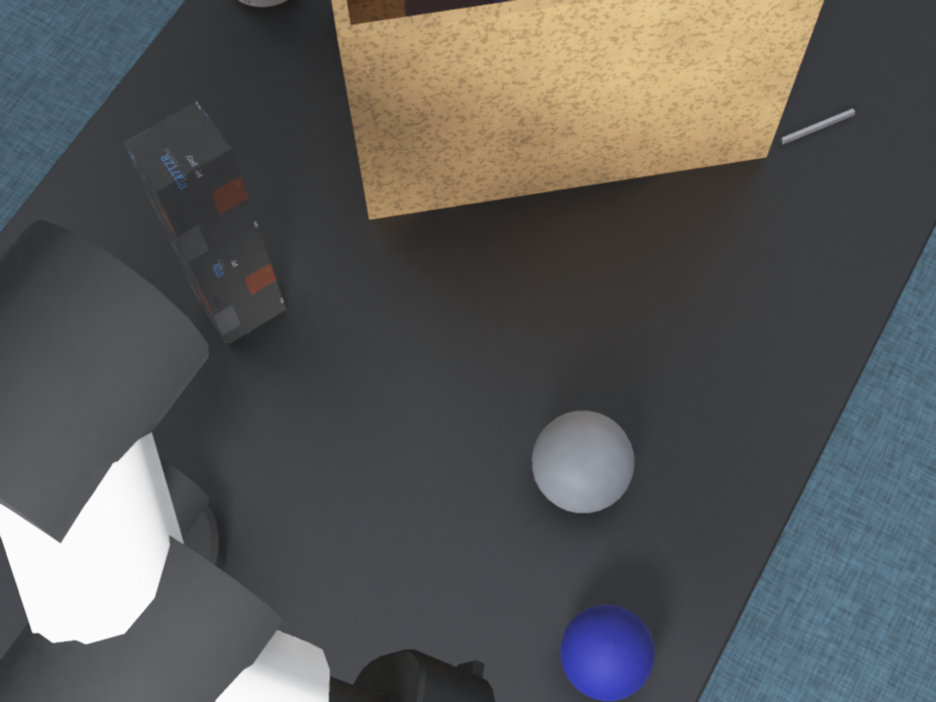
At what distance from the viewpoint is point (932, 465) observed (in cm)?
158.0

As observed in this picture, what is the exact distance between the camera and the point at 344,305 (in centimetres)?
95.6

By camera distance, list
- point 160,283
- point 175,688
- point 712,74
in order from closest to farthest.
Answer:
point 175,688 < point 712,74 < point 160,283

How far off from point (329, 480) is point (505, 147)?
0.258 metres

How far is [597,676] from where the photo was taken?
2.632 ft

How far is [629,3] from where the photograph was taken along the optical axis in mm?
796

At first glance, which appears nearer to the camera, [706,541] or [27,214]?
[706,541]

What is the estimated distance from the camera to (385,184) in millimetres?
941

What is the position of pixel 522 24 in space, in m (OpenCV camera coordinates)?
(0.032, -0.195, 0.797)

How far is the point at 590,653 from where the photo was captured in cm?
80.3

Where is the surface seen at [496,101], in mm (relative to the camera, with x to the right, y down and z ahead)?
(19, -162, 868)

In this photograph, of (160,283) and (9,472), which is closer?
(9,472)

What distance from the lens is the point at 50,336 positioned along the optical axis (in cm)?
44.1

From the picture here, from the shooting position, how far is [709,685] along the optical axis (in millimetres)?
1485

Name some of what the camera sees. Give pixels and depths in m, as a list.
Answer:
- ball (583,461): 0.840 m

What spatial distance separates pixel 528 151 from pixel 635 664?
35.7 cm

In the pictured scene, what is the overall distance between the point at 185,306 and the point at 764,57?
43.6 cm

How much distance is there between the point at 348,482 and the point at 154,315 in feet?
1.511
